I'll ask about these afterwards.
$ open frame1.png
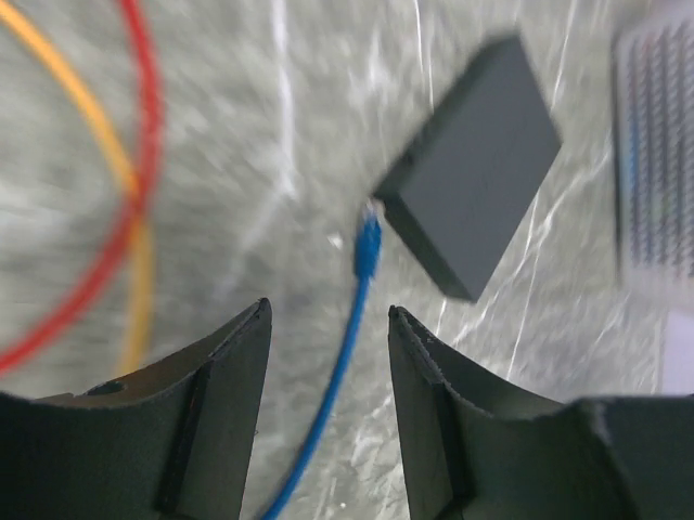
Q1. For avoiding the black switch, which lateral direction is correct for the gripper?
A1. Left.

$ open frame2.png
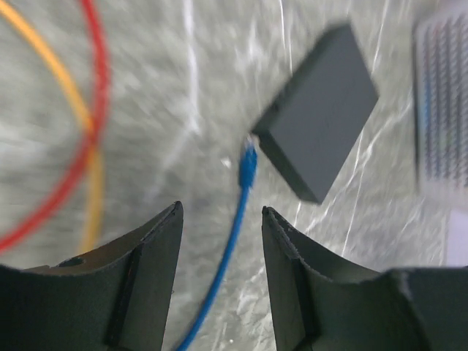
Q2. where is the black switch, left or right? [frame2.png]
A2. Right.

